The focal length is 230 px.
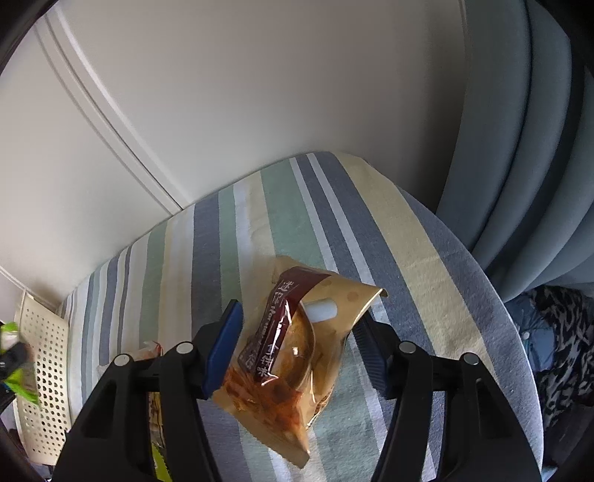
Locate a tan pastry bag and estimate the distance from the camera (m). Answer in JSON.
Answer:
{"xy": [293, 356], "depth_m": 0.089}

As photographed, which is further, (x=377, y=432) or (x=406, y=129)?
(x=406, y=129)

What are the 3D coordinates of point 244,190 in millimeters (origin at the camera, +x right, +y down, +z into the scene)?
(-52, -53, 221)

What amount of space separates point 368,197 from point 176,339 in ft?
0.628

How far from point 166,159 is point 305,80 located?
0.516 feet

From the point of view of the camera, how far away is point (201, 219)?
8.59 inches

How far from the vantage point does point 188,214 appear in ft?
0.752

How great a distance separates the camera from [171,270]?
0.195 metres

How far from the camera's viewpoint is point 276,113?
197 millimetres

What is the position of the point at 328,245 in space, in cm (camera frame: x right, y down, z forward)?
(2.3, 0.1, 16.1)

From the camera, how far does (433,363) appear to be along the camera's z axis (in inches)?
2.58

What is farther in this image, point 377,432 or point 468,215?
point 468,215

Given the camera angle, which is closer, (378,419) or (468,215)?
(378,419)

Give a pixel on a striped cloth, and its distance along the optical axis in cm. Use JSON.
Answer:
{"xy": [315, 207], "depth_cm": 18.4}

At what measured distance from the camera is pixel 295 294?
0.099m

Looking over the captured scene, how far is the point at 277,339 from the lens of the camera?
0.300 feet

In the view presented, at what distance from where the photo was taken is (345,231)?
0.535 ft

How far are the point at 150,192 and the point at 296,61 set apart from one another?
20.3 centimetres

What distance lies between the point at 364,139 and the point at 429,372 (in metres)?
0.255
